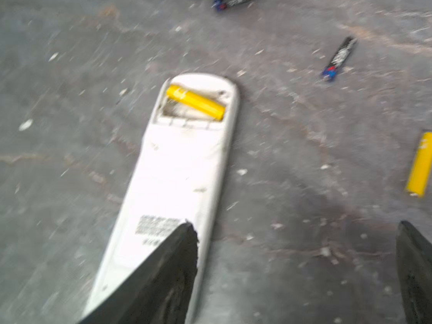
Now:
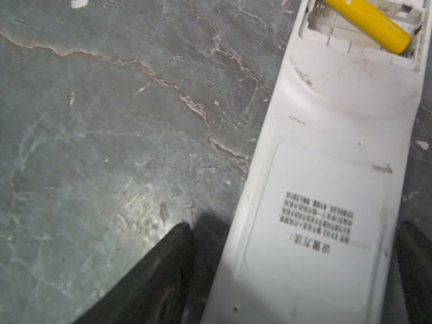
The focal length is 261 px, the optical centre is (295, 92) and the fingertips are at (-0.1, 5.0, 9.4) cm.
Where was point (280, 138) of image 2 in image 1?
[138, 185]
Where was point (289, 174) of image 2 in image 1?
[142, 205]
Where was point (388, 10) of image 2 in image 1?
[212, 96]
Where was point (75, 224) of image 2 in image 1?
[14, 269]
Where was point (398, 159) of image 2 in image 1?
[210, 183]
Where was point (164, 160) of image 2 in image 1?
[75, 215]
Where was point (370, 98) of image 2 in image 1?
[193, 150]
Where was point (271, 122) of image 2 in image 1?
[134, 177]
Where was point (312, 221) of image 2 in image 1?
[155, 229]
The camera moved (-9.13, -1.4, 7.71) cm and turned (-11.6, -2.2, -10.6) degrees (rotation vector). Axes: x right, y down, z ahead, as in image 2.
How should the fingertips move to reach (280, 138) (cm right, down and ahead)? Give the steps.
Match in image 1: (138, 185)
Lens distortion: small
With the camera's turn undone = (138, 185) rotated by (11.6, 2.2, 10.6) degrees = (148, 100)
Parallax in x = 148 − 280 = -132 px
Pixels from centre = 148 − 295 = -147 px
Depth = (focal length × move right − pixels from centre × move ahead) ÷ parallax = (261 × (-9.13) − (-147) × 7.71) ÷ (-132) = (-2382.93 − (-1133.37)) ÷ (-132) = -1249.56 ÷ (-132) = 9.5 cm
Right of the camera ≈ -0.6 cm
Down from the camera ≈ 1.5 cm
From the fingertips = (right, down, depth) − fingertips = (-0.6, 1.5, 9.5) − (-0.1, 5.0, 9.4) = (-0.5, -3.5, 0.1) cm
Between the fingers? no
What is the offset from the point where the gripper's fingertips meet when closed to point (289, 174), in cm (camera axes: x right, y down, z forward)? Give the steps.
Match in image 1: (142, 205)
Lens distortion: small
With the camera's turn undone = (142, 205) rotated by (11.6, 2.2, 10.6) degrees = (151, 119)
Parallax in x = 151 − 289 = -138 px
Pixels from centre = 151 − 295 = -144 px
Depth = (focal length × move right − pixels from centre × move ahead) ÷ parallax = (261 × (-9.13) − (-144) × 7.71) ÷ (-138) = (-2382.93 − (-1110.24)) ÷ (-138) = -1272.69 ÷ (-138) = 9.2 cm
Right of the camera ≈ -0.2 cm
Down from the camera ≈ 2.7 cm
From the fingertips = (right, down, depth) − fingertips = (-0.2, 2.7, 9.2) − (-0.1, 5.0, 9.4) = (-0.1, -2.3, -0.2) cm
Between the fingers? no
